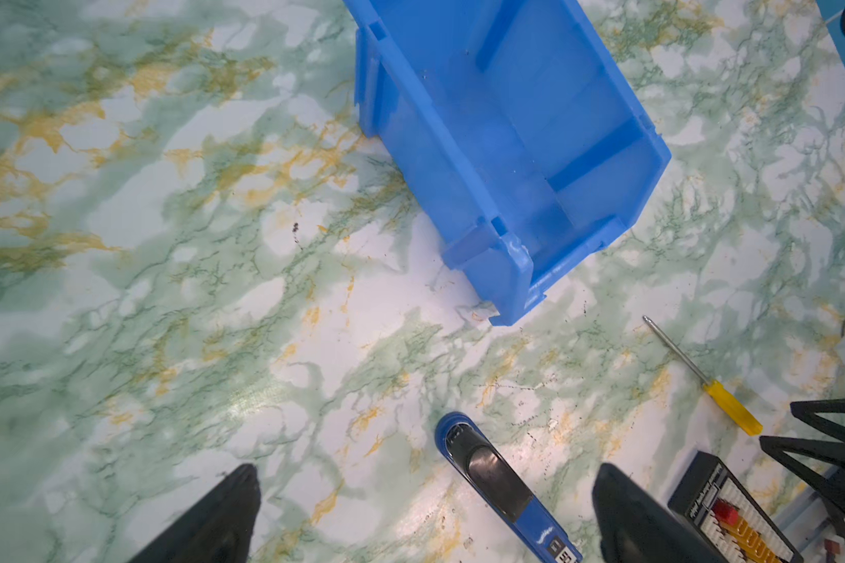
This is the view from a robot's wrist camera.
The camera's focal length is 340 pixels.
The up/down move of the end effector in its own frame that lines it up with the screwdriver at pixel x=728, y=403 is 17.8 cm down.
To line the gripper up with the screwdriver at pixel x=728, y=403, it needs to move 32.3 cm right.
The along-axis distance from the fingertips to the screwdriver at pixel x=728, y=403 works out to 20.4 cm.
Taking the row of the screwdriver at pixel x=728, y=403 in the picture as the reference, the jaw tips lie below it.
